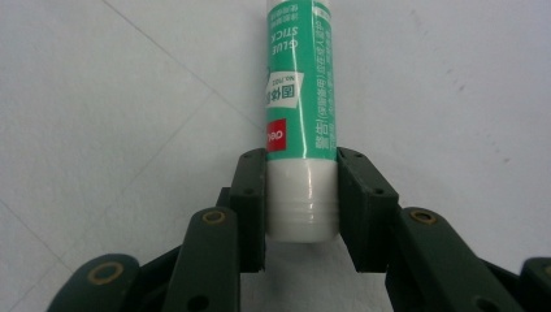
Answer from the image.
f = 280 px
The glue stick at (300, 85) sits 9 centimeters from the camera.
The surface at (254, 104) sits 12 centimeters from the camera.
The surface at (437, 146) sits 12 centimeters from the camera.
